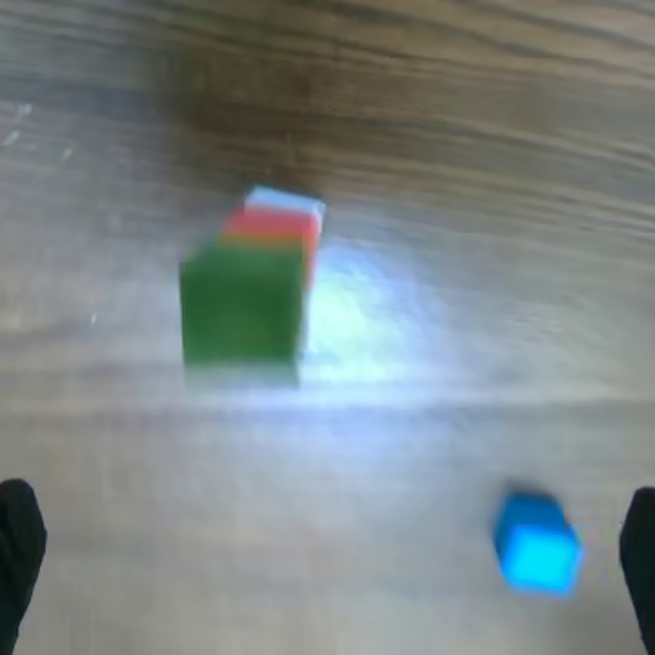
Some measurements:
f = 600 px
Query: Rebuilding this photo as paper cutout layers, should the green cube seen at column 241, row 306 be placed in front of the pale cube seen at column 288, row 197?
A: yes
B: no
Result: A
Query: Discarding the one that sits lower in the picture, which of the pale cube seen at column 288, row 197 or the green cube seen at column 241, row 306 is kept?
A: the green cube
B: the pale cube
Result: B
Query: Were the two exactly the same model, which would appear bigger in this gripper's view, the pale cube seen at column 288, row 197 or the green cube seen at column 241, row 306?
A: the pale cube
B: the green cube
Result: B
